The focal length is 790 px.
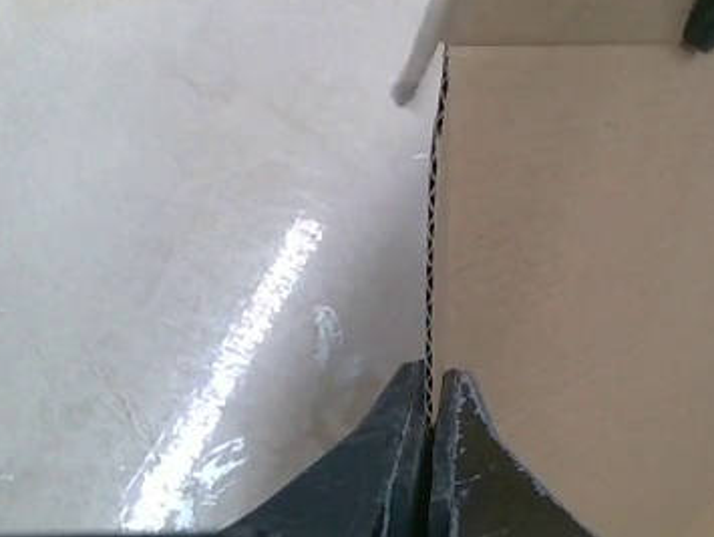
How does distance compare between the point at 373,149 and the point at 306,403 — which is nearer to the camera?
the point at 306,403

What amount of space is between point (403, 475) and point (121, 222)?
1.042ft

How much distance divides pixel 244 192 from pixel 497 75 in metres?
0.254

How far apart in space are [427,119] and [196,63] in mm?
127

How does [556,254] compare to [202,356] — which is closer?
[556,254]

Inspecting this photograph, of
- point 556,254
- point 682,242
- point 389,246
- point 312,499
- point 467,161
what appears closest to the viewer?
point 312,499

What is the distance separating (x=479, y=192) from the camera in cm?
16.9

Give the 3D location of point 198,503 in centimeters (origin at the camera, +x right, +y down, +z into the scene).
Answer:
(-6.6, 10.0, 34.7)

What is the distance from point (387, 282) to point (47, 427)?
16.4cm

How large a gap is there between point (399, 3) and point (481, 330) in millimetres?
343

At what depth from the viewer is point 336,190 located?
417 millimetres

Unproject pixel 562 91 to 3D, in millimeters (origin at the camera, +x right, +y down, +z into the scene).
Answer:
(49, -42, 181)

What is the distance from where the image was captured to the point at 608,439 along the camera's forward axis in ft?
0.755

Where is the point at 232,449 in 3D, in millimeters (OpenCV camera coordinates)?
(-53, 79, 358)

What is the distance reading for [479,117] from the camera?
0.165m

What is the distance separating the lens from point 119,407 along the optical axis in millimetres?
355

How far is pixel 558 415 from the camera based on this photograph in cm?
20.9

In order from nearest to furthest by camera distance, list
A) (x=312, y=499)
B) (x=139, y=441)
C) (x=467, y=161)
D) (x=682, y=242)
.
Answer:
(x=312, y=499) < (x=467, y=161) < (x=682, y=242) < (x=139, y=441)

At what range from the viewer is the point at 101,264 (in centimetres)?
37.7

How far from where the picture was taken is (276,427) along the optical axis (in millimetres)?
366

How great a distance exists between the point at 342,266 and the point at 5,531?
0.181 metres

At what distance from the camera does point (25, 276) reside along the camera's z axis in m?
0.368

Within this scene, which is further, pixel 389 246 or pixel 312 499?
pixel 389 246
